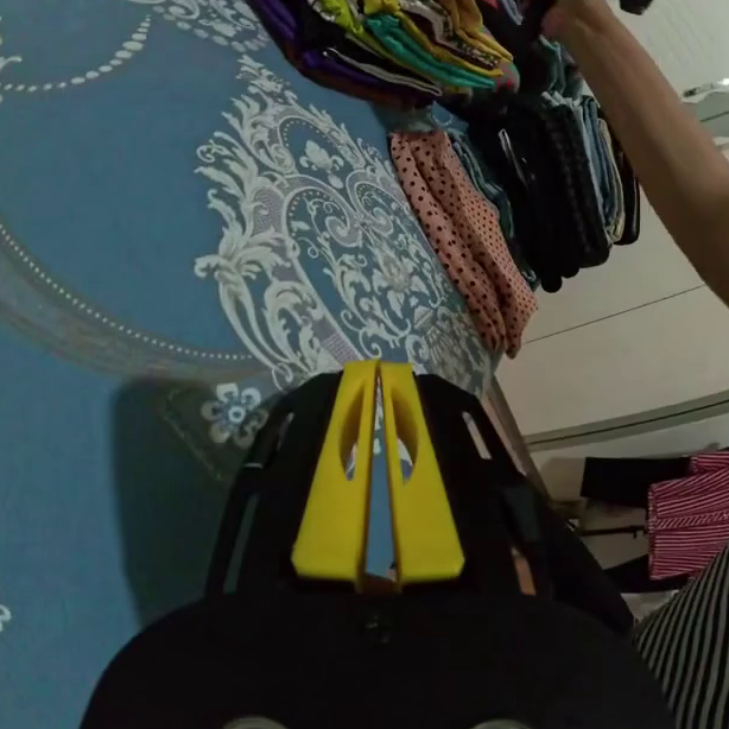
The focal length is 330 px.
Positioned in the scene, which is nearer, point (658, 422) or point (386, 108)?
point (386, 108)

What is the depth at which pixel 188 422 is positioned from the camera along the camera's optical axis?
186 mm

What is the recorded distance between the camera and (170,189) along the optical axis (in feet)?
0.691

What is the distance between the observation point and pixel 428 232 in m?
0.461

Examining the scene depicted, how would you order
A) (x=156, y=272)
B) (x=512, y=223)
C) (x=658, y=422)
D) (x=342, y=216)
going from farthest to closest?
(x=658, y=422) > (x=512, y=223) > (x=342, y=216) > (x=156, y=272)

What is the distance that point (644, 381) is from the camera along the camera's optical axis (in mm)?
1274

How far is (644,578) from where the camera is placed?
1013 mm

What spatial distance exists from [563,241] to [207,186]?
0.808 metres

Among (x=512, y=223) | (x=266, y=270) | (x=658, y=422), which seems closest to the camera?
(x=266, y=270)

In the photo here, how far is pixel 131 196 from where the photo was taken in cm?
18.8

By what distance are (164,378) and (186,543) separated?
0.099 m

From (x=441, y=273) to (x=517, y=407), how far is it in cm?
157.2

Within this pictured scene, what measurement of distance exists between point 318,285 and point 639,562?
1.867 m

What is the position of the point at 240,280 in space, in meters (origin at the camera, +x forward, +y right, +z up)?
(0.239, -0.094, 0.063)

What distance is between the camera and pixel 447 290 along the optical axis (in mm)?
455

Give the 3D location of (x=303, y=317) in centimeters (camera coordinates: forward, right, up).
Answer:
(27.0, -5.0, 3.8)

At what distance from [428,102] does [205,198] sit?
24.03 inches

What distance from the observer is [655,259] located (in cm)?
100.1

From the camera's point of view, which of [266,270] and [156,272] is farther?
[266,270]

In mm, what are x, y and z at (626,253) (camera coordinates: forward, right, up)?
(1064, 1055, 465)

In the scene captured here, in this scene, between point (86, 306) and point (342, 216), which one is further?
point (342, 216)

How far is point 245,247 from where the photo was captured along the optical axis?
0.248m

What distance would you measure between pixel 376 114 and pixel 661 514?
179.8cm
